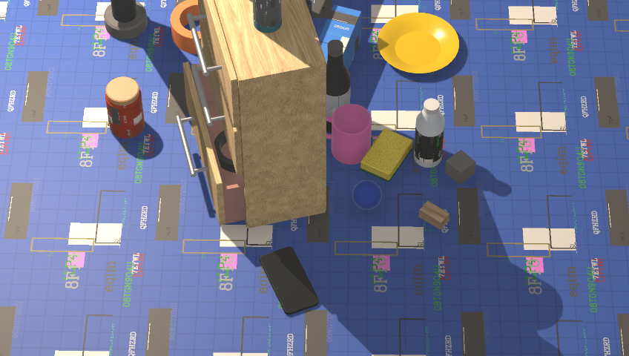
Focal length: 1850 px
The jar at pixel (124, 107) has a depth from the camera of 362 centimetres.
The 3D distance between the sponge at pixel (386, 155) and the surface at (423, 158) comes to 7 centimetres.
Seen from the camera, the mug at pixel (350, 133) lies at a depth of 358 centimetres.
The ball at pixel (366, 194) is at a depth of 355 centimetres.
The estimated distance from the jar at pixel (124, 107) to the mug at pixel (350, 133) is 44 centimetres.
distance from the surface at (304, 17) to the ball at pixel (366, 194) is roughly 42 centimetres
